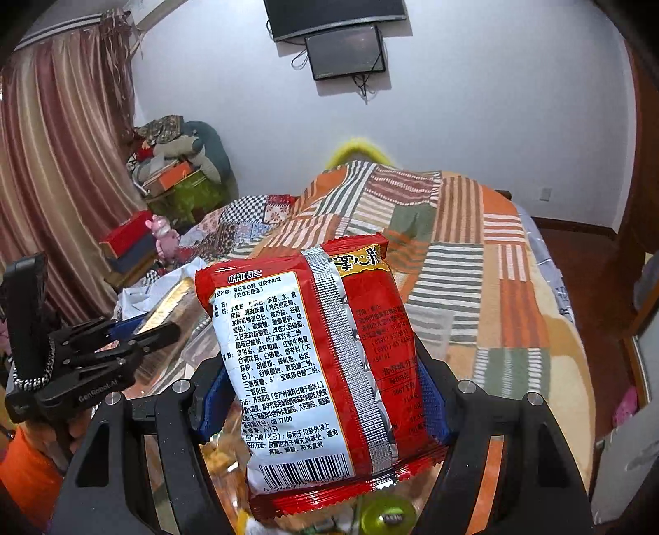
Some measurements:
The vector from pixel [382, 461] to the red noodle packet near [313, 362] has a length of 4.7 centimetres.
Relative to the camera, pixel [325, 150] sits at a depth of 140.8 centimetres.
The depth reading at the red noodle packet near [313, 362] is 8.1 centimetres.
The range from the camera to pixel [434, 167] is 129.3 centimetres.
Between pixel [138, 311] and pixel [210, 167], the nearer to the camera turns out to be pixel [138, 311].
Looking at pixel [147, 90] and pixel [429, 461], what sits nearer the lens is pixel [429, 461].
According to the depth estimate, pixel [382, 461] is 7.2 centimetres from the camera.
